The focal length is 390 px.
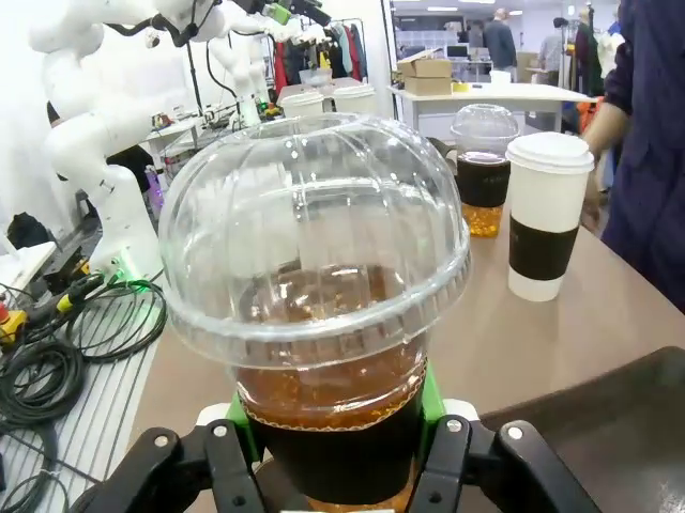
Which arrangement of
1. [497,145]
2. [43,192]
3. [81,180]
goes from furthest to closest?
[43,192] → [81,180] → [497,145]

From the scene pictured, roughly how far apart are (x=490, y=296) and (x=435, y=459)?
0.351 m

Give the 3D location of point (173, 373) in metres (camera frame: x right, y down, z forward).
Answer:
(-0.171, 0.108, 0.356)

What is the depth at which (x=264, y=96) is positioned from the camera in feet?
8.850

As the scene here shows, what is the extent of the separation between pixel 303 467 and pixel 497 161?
43.7 centimetres

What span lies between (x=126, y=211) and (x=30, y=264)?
1.482ft

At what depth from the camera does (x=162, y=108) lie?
2142mm

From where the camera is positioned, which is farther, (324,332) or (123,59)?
(123,59)

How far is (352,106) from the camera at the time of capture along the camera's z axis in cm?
74.6

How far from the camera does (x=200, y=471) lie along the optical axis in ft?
0.294

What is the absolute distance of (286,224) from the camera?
8.1cm

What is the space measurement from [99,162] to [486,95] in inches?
68.75

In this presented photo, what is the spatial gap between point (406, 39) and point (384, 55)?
913mm

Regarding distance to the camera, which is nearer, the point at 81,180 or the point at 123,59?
the point at 81,180

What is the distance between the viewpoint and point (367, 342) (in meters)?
0.080

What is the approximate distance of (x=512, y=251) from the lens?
15.18 inches

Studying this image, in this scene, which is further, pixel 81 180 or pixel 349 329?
pixel 81 180

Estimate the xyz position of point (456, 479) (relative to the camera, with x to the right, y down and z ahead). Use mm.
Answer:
(26, 48, 76)

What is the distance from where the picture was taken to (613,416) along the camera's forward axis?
9.58 inches

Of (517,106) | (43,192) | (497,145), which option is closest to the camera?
(497,145)

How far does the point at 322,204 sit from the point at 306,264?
0.013m

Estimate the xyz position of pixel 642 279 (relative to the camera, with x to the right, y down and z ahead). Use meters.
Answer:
(0.378, 0.017, 0.386)

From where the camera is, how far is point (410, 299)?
83 mm
